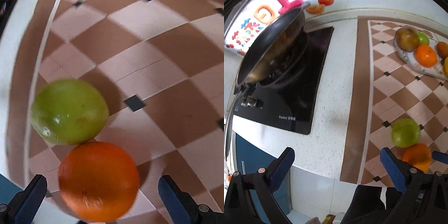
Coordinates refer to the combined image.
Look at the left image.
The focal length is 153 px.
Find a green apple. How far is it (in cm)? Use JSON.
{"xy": [70, 112], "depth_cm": 9.7}
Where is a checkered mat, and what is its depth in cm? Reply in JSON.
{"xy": [177, 86], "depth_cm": 11.0}
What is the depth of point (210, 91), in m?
0.10
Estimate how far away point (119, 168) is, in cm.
9.5
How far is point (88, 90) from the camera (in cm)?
10.3
